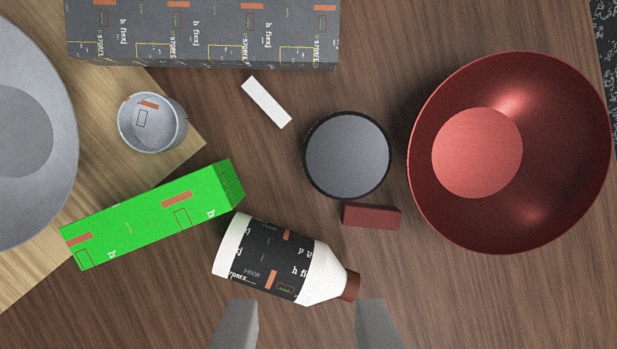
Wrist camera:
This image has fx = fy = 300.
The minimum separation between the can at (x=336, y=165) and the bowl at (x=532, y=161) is 1.4 cm.
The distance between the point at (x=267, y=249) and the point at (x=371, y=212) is 10.8 cm.
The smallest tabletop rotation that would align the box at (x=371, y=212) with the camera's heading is 79 degrees.
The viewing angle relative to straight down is 8 degrees.
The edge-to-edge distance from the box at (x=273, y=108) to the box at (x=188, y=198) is 6.0 cm.
